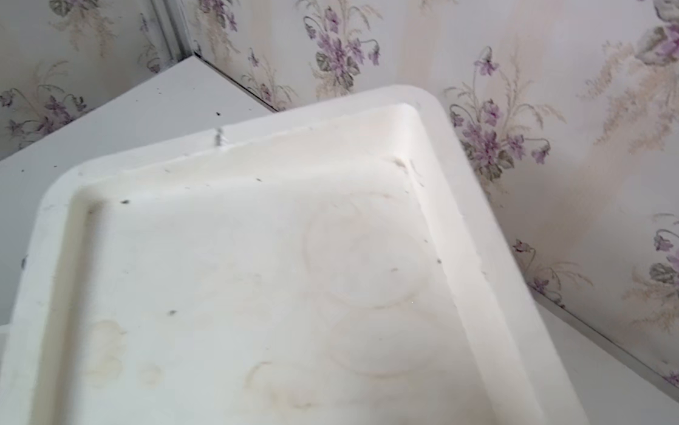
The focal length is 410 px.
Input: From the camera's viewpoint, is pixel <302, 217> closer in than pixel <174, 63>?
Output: yes
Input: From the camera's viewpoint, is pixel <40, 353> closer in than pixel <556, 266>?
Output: yes
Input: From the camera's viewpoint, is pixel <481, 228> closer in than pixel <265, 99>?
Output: yes
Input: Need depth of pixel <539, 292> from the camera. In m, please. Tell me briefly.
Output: That's 0.474 meters.
